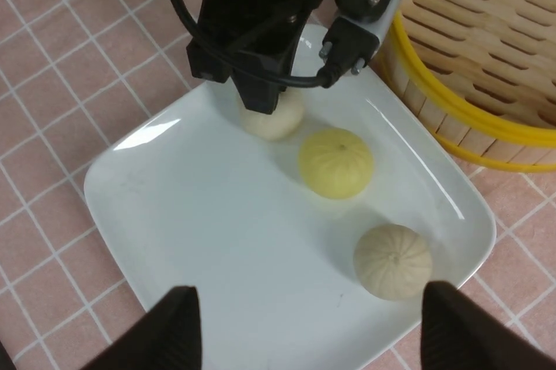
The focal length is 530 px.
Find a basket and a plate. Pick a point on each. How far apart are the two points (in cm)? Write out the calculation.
Basket: pixel (513, 53), depth: about 41.1 cm
Plate: pixel (213, 221), depth: about 41.2 cm
Difference in the image plane: about 26.7 cm
Depth difference = 41.2 - 41.1 = 0.1 cm
Straight-line distance = sqrt(difference in the image plane^2 + depth difference^2) = sqrt(26.7^2 + 0.1^2) = 26.7 cm
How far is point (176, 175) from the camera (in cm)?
42.6
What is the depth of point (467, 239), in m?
0.380
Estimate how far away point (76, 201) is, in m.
0.429
